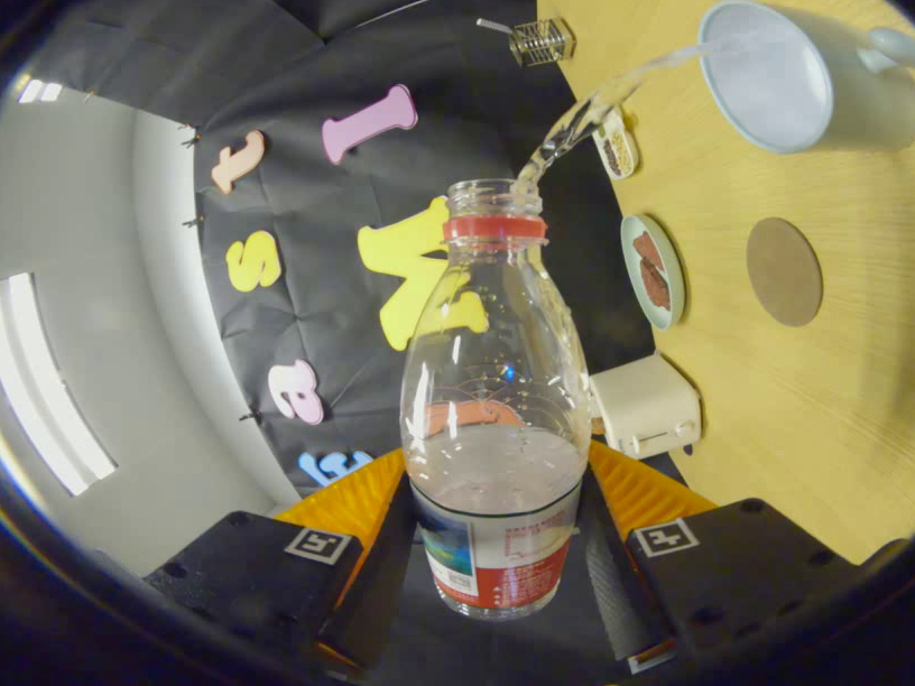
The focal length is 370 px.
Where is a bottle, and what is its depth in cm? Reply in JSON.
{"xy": [497, 378], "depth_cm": 9.2}
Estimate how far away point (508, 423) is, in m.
0.09
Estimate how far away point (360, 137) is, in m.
0.85
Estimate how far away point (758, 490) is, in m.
0.28
